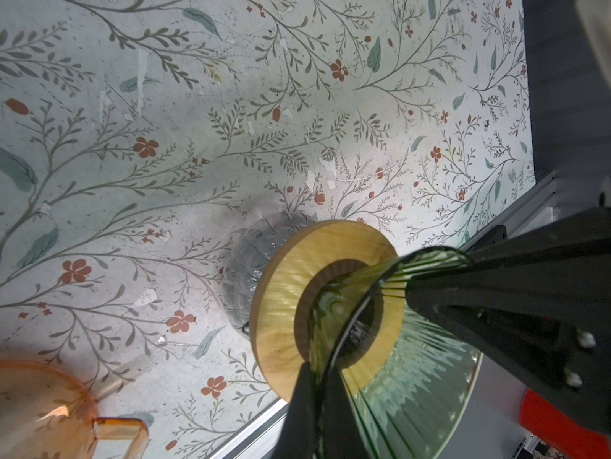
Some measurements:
- Who is nearer to the camera, the point at (374,209) or the point at (108,38)?
- Looks like the point at (108,38).
- How far are the point at (125,324) and the point at (398,217) from each other?
- About 27.7 cm apart.
- Say the depth of the point at (91,39).
- Around 16.7 cm.
- Please tell me the depth of the point at (164,46) as seen from the camera.
- 18.4 cm.
- Looking at this photo, what's the depth of the point at (341,163)?
- The depth is 26.0 cm.
- How far are the point at (108,38) and the point at (341,163) from each other?
- Approximately 19.3 cm.
